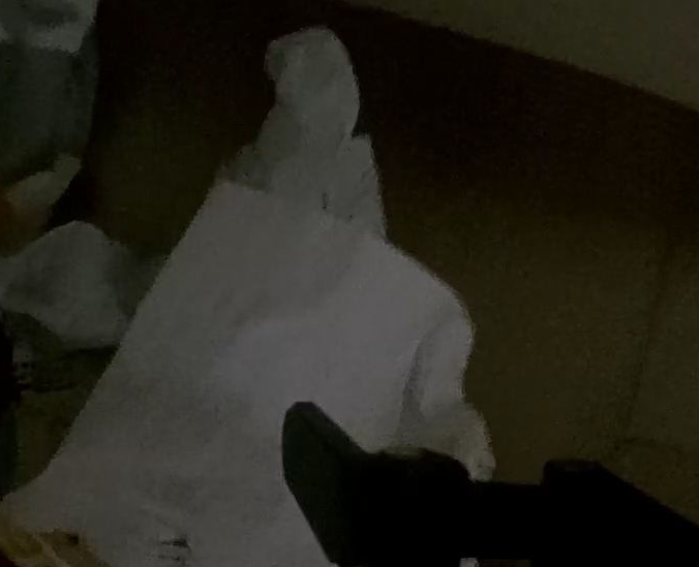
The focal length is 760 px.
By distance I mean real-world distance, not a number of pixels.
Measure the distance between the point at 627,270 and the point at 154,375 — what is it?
164 millimetres

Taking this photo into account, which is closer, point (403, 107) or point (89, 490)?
point (89, 490)

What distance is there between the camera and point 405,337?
0.667ft

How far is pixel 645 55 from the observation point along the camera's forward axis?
8.40 inches

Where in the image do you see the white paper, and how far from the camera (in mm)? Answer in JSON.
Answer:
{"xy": [274, 364], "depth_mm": 185}

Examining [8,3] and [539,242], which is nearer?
[8,3]

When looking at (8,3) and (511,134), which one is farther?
(511,134)

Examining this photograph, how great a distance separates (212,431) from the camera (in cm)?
17.9

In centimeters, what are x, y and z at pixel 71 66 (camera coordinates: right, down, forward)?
(-8.0, -6.5, 20.8)

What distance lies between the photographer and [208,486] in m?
0.182

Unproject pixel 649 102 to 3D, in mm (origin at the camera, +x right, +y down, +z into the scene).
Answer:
(109, -60, 249)

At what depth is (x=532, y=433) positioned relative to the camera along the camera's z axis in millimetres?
254

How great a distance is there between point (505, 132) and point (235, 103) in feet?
0.299

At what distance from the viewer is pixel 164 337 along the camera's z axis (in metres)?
0.175

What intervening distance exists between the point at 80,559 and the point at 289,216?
0.383 feet

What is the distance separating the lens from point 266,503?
187mm

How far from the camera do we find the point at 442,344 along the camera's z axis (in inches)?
8.16

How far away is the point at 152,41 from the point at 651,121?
17.6cm
